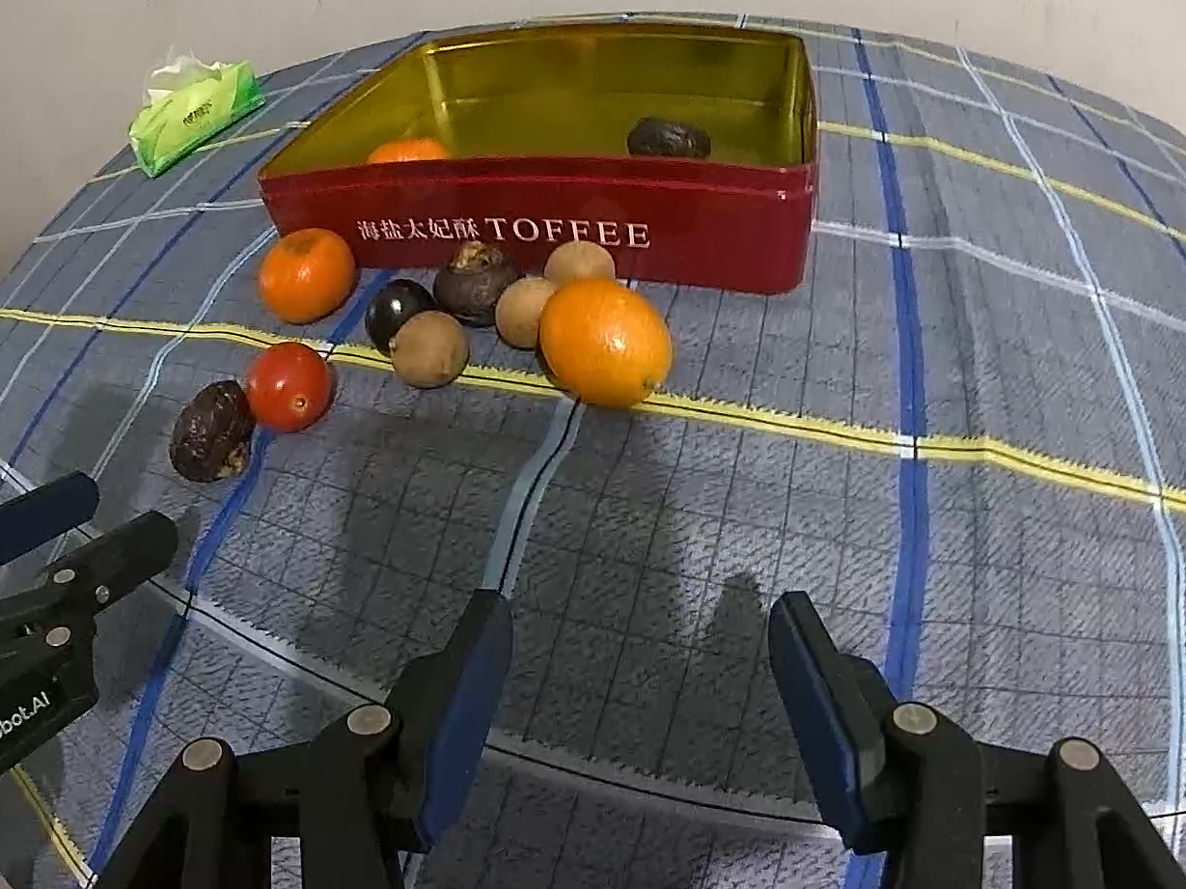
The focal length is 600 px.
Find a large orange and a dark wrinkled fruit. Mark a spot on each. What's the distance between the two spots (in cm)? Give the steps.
Large orange: at (607, 352), depth ~ 16.2 cm
Dark wrinkled fruit: at (210, 439), depth ~ 16.0 cm
Difference in the image plane ~ 13.5 cm
Depth difference = 16.2 - 16.0 = 0.2 cm
Distance = sqrt(difference in the image plane**2 + depth difference**2) = sqrt(13.5**2 + 0.2**2) = 13.5 cm
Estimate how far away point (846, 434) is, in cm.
17.2
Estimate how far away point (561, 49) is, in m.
0.293
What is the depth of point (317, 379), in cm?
17.6
